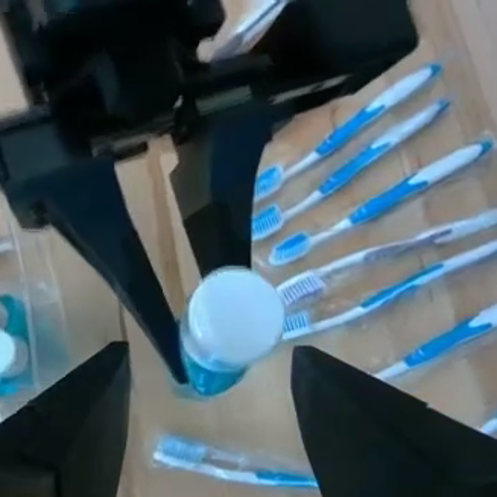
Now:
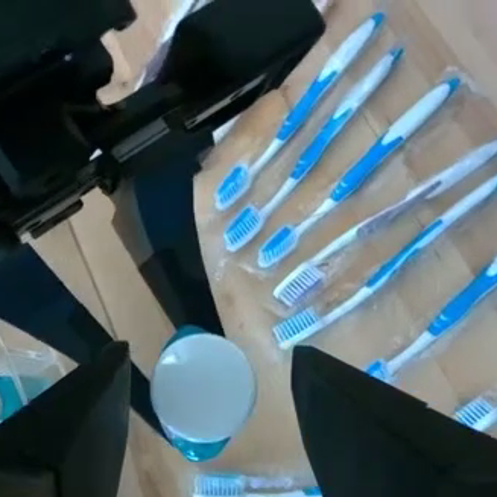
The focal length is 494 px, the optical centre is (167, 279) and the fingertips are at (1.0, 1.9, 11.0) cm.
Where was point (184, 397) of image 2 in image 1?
[222, 321]
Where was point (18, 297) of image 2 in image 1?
[82, 204]
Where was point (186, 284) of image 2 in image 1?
[229, 241]
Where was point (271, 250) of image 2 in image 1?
[284, 250]
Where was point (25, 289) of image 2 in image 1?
[90, 199]
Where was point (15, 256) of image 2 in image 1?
[90, 165]
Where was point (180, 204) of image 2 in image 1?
[247, 166]
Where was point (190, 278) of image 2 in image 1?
[235, 237]
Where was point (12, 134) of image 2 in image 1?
[124, 52]
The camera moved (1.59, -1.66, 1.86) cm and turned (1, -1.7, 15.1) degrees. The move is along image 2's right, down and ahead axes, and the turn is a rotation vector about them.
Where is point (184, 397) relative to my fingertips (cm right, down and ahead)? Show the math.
In image 1: (222, 321)
Lens distortion: small
Without the rotation = (222, 321) rotated by (-1, 1.7, -15.1) degrees = (247, 312)
Shift in y = 312 - 397 = -85 px
Pixels from centre = 312 - 279 = 33 px
Depth = (focal length × move down - pixels from centre × move ahead) / shift = (494 × (-1.66) - 33 × 1.86) / (-85) = (-820.04 - 61.38) / (-85) = -881.42 / (-85) = 10.4 cm
Right of the camera = (x - centre x) × depth / focal length = (184 - 167) × 10.4 / 494 = 0.4 cm
Down from the camera = (y - centre y) × depth / focal length = (397 - 279) × 10.4 / 494 = 2.5 cm
Offset = (right, down, depth) - fingertips = (0.4, 2.5, 10.4) - (1.0, 1.9, 11.0) = (-0.6, 0.6, -0.6) cm
Is that point where the fingertips would close? yes
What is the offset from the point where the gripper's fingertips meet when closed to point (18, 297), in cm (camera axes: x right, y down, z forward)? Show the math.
In image 1: (82, 204)
Lens distortion: small
Without the rotation = (82, 204) rotated by (-1, 1.7, -15.1) degrees = (82, 236)
Shift in x = 82 - 18 = 64 px
Pixels from centre = 82 - 167 = -85 px
Depth = (focal length × move right - pixels from centre × move ahead) / shift = (494 × 1.59 - (-85) × 1.86) / 64 = (785.46 - (-158.1)) / 64 = 943.56 / 64 = 14.7 cm
Right of the camera = (x - centre x) × depth / focal length = (18 - 167) × 14.7 / 494 = -4.4 cm
Down from the camera = (y - centre y) × depth / focal length = (297 - 279) × 14.7 / 494 = 0.5 cm
Offset = (right, down, depth) - fingertips = (-4.4, 0.5, 14.7) - (1.0, 1.9, 11.0) = (-5.4, -1.4, 3.7) cm
Is that point where the fingertips would close? no
